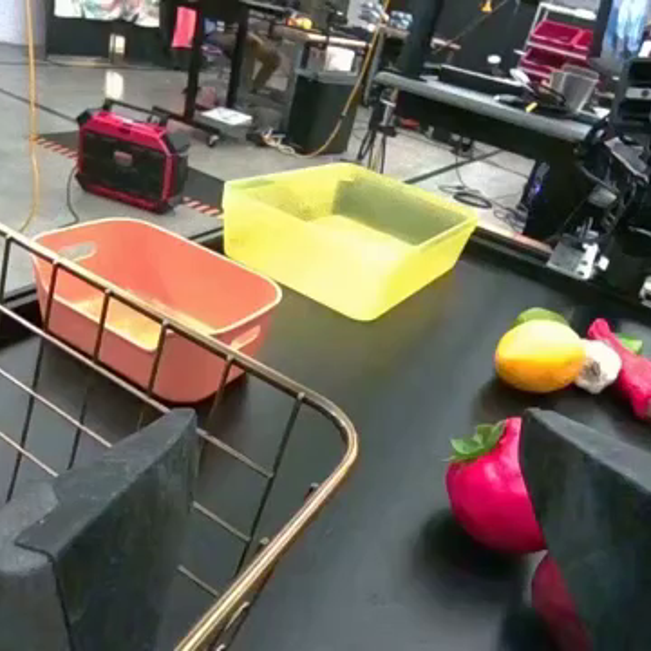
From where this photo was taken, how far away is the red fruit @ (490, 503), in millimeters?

about 282 mm

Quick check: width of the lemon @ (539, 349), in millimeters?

about 67 mm

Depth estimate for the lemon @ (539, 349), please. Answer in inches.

about 17.5 in

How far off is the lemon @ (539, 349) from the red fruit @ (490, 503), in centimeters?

about 19.6 cm

